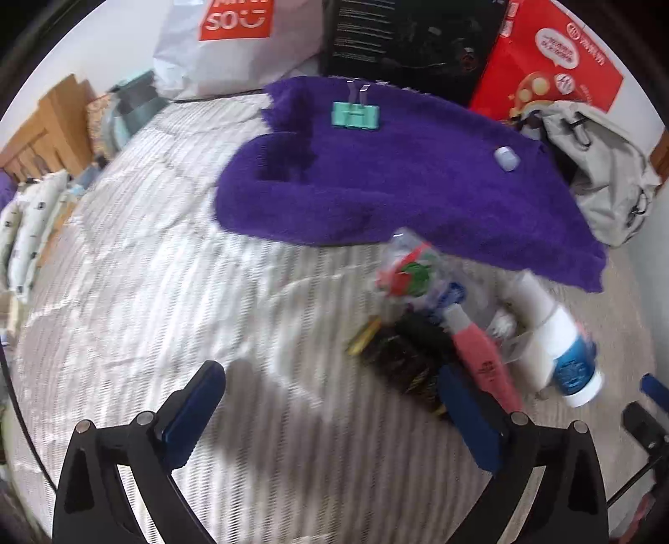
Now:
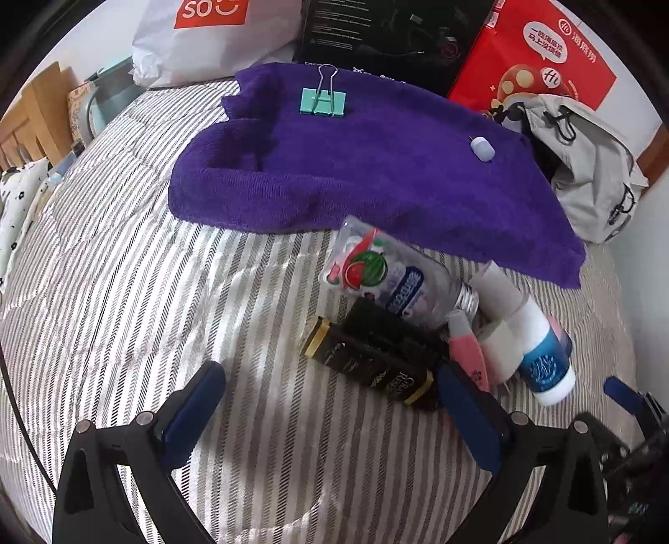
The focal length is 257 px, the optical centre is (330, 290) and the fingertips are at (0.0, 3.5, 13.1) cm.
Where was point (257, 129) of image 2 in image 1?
[297, 142]
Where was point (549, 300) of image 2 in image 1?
[575, 305]
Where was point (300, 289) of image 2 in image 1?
[351, 300]
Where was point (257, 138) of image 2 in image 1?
[297, 151]
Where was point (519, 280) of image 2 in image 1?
[550, 288]
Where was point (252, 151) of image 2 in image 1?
[297, 164]
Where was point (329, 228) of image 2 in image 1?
[378, 241]
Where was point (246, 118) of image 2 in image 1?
[285, 131]
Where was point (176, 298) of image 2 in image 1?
[226, 309]
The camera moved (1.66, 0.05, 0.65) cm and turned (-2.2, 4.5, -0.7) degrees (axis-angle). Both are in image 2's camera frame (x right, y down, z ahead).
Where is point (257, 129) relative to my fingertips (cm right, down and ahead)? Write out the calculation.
Same point in image 1: (297, 142)
Lens distortion: too large to triangulate
Depth ≈ 15.3 cm
Right of the camera ≈ -5.2 cm
Down from the camera ≈ -11.6 cm
Offset = (right, down, depth) - fingertips = (-5.2, -11.6, 15.3) - (0.0, 3.5, 13.1) = (-5.2, -15.1, 2.2) cm
Would the fingertips close on that exact spot? no
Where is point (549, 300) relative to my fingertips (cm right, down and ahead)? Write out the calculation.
Same point in image 1: (575, 305)
Lens distortion: too large to triangulate
Depth ≈ 17.1 cm
Right of the camera ≈ 19.9 cm
Down from the camera ≈ 0.9 cm
Offset = (right, down, depth) - fingertips = (19.9, 0.9, 17.1) - (0.0, 3.5, 13.1) = (19.9, -2.6, 4.0) cm
Would the fingertips close on that exact spot? no
